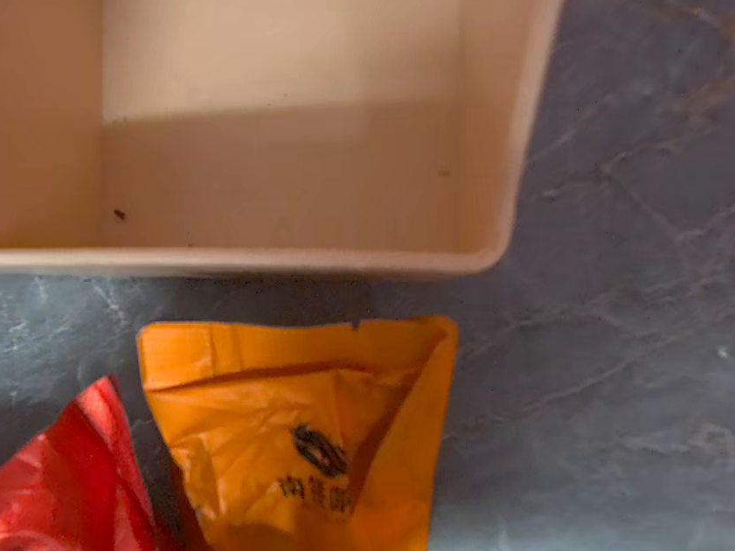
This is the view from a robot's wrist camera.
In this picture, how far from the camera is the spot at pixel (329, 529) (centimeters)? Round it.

~10 cm

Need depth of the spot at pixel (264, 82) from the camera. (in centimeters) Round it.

~13 cm

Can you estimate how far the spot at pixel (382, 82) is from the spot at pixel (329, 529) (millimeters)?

~88 mm

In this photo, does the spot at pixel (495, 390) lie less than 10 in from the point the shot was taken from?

Yes

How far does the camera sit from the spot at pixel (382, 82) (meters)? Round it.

~0.13 m

